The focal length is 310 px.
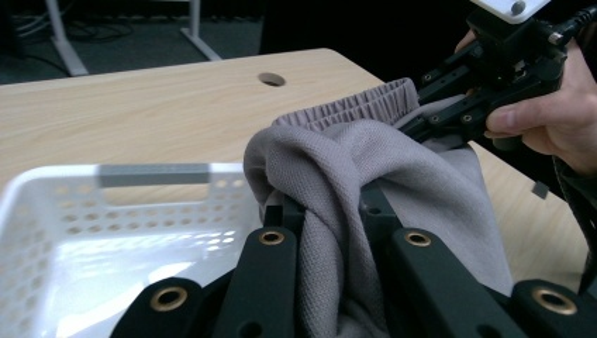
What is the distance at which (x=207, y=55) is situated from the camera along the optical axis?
6.390ft

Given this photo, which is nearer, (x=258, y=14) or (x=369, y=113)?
(x=369, y=113)

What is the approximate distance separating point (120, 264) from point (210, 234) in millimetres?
77

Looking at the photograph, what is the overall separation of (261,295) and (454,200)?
0.08 metres

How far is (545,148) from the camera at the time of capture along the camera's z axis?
26.6cm

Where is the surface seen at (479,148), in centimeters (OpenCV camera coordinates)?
(32.8, -3.8, 55.1)

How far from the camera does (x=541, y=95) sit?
0.21m

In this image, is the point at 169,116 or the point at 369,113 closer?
the point at 369,113

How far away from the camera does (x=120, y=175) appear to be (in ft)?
0.73

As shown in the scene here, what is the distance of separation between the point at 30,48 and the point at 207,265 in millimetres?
1953

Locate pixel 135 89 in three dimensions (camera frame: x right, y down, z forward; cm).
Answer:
(-22.8, -11.2, 42.6)

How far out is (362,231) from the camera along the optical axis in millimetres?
76

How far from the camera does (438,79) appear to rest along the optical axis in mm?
253

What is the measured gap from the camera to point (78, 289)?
0.23 metres

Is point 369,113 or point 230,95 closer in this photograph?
point 369,113

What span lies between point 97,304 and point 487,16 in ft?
1.13

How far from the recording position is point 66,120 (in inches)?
13.81

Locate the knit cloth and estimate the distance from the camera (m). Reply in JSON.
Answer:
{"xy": [338, 182], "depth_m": 0.080}
